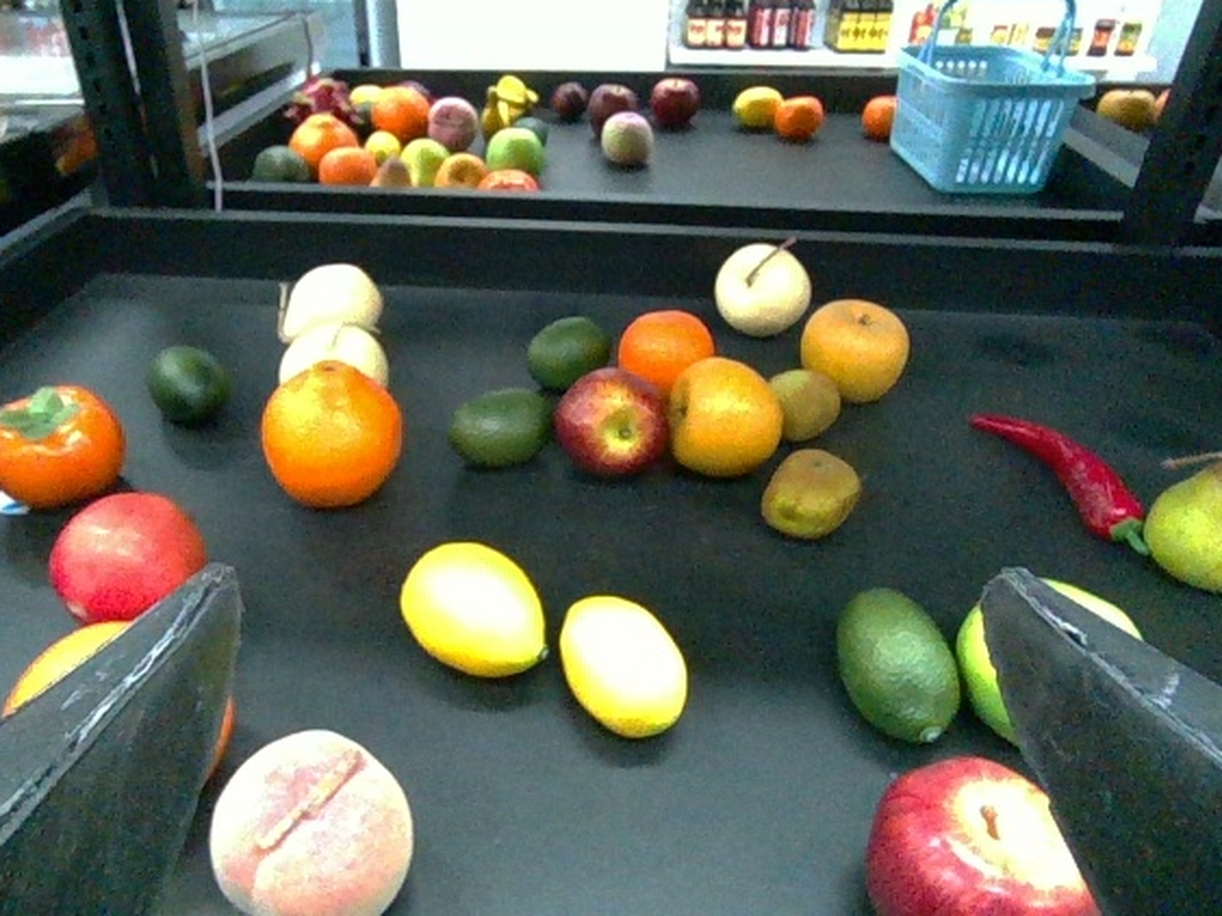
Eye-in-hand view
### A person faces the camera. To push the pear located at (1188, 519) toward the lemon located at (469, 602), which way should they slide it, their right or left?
right

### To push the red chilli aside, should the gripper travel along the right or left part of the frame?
right

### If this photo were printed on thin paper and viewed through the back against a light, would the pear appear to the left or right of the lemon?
left

